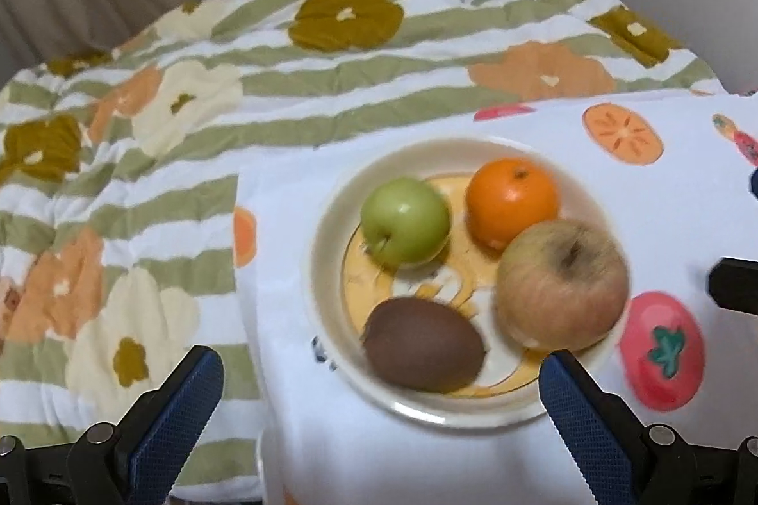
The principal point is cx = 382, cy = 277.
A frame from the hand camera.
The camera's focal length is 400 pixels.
Express the location of the green apple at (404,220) relative to the camera as a 3D vector in meters, with the axes being x right, y down, z forward.
(0.013, -0.011, 0.220)

